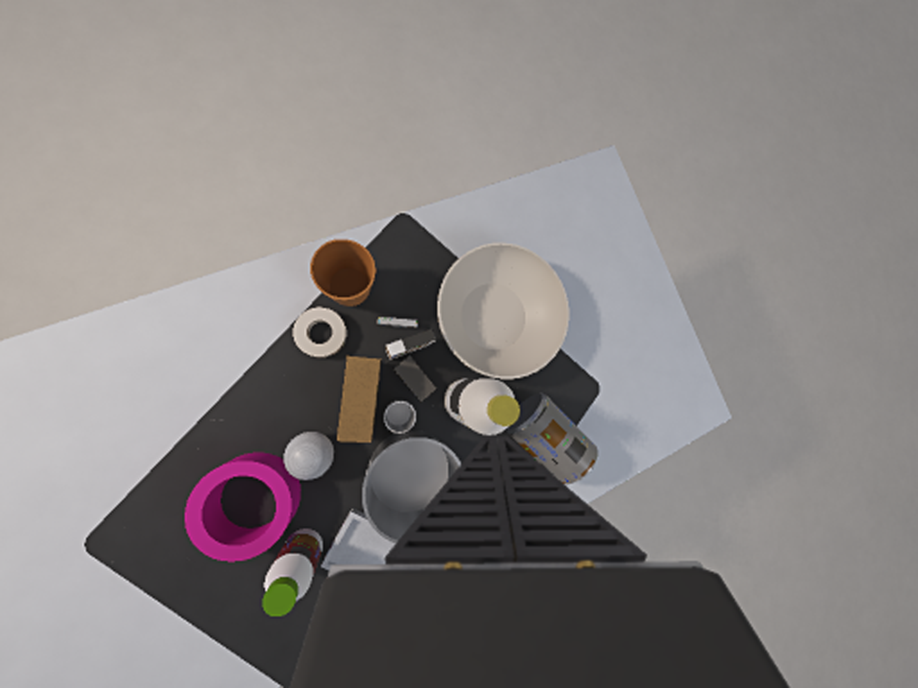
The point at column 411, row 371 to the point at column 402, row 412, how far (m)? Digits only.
0.060
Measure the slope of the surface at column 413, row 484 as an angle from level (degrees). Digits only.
0
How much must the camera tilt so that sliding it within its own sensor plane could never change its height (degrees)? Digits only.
13
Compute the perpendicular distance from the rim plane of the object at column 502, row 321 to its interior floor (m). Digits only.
0.054
